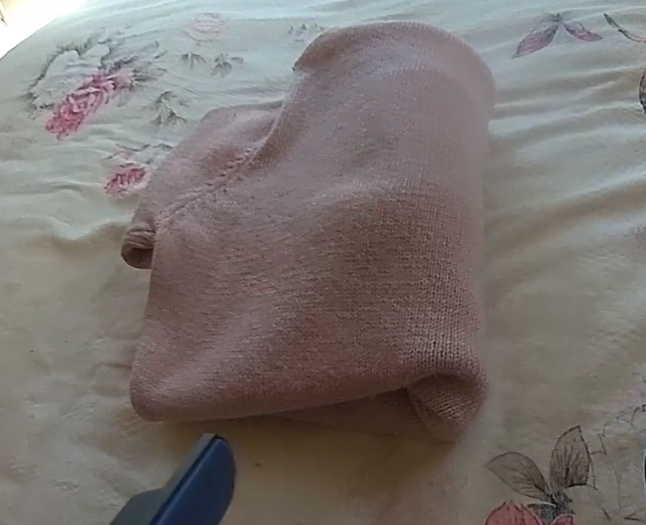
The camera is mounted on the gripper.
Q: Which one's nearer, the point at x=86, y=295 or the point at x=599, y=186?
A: The point at x=599, y=186
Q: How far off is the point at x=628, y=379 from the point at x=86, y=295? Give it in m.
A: Roughly 0.379m
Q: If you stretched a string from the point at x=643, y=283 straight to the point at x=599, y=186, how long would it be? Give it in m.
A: Roughly 0.080m
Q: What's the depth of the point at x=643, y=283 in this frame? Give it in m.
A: Roughly 0.253m
